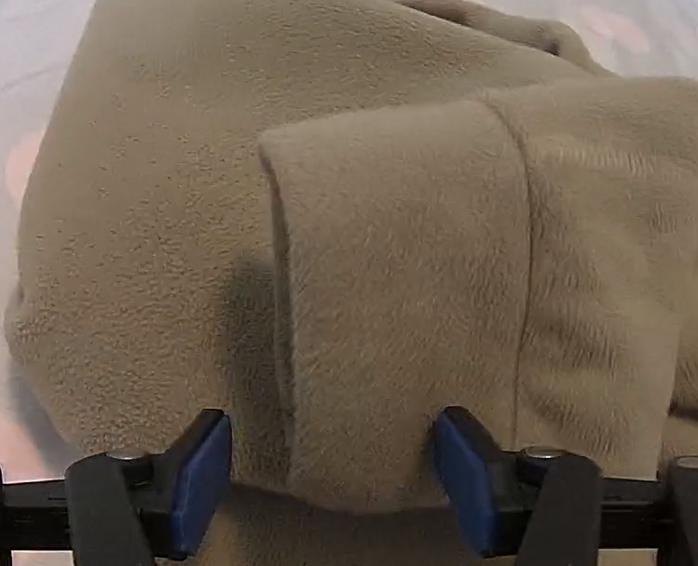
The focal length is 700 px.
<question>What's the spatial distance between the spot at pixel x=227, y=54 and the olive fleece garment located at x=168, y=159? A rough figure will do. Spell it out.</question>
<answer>Six centimetres</answer>
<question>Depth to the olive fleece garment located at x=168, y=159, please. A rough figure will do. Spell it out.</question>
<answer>Twenty centimetres</answer>
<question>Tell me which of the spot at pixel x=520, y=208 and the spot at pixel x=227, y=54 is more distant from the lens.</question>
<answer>The spot at pixel x=227, y=54</answer>
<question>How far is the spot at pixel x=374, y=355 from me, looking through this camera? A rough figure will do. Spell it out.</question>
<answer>Fifteen centimetres</answer>
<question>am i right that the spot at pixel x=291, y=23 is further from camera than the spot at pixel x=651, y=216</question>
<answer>Yes</answer>
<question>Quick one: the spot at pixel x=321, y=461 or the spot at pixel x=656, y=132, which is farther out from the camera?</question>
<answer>The spot at pixel x=656, y=132</answer>
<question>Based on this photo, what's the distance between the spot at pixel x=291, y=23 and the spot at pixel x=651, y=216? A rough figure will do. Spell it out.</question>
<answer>Fifteen centimetres</answer>
